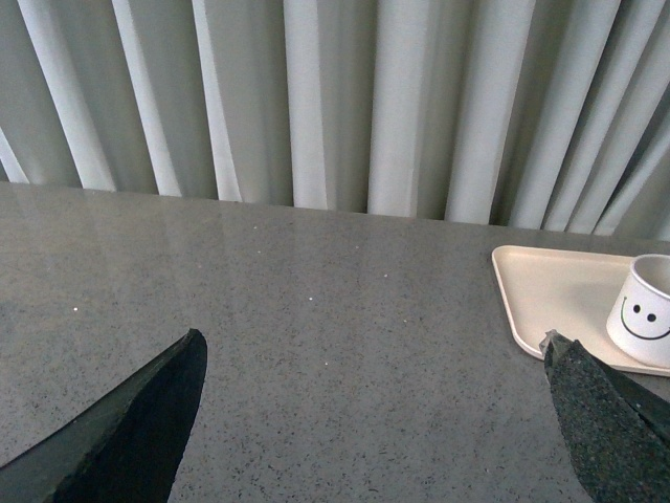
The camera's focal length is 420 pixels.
Q: Is the mug sitting left or right of the fingertips?
A: right
Q: In the approach direction, what's the distance between the fingertips and the mug (centimeters)?
A: about 24.7 centimeters
